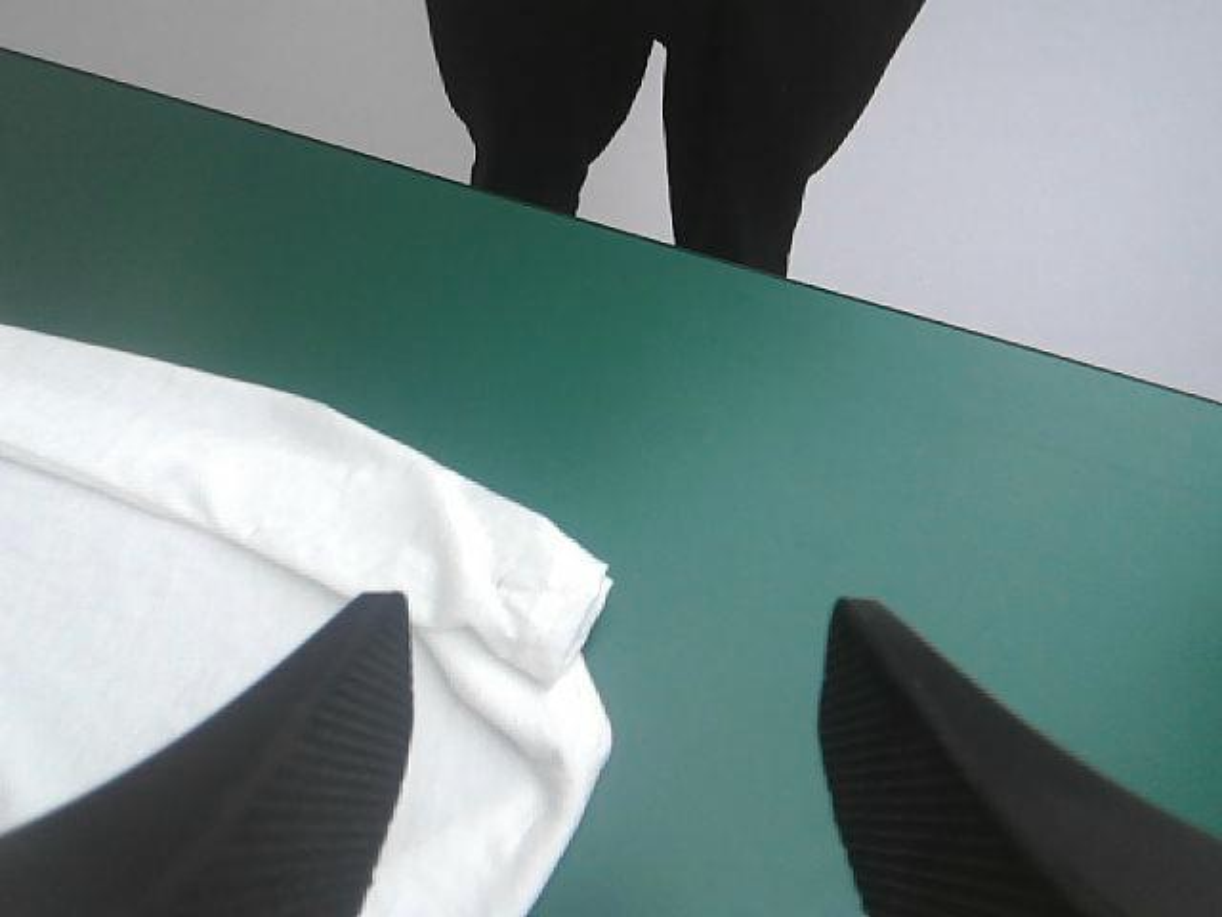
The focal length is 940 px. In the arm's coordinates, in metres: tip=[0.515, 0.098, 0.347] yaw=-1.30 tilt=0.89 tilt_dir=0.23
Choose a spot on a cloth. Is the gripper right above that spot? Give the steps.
Cloth: pixel (193, 516)
Going straight down, the gripper lands at: (561, 855)
Offset right in the image ≈ -0.156 m
Offset up in the image ≈ 0.122 m
Image right, in the arm's axes = (cos(yaw), sin(yaw)) = (cos(-1.30), sin(-1.30)) = (0.267, -0.964)
Image up, in the arm's axes = (-sin(yaw), cos(yaw)) = (0.964, 0.267)
Move = offset right × image right + offset up × image up = -0.156 × (0.267, -0.964) + 0.122 × (0.964, 0.267) = (0.076, 0.183) m
New position = tip + move = (0.515, 0.098) + (0.076, 0.183) = (0.591, 0.281) m
Length of the move = √(0.076² + 0.183²) = 0.198 m
Lined up (within 0.02 m)? 0.198 ≥ 0.02, so no
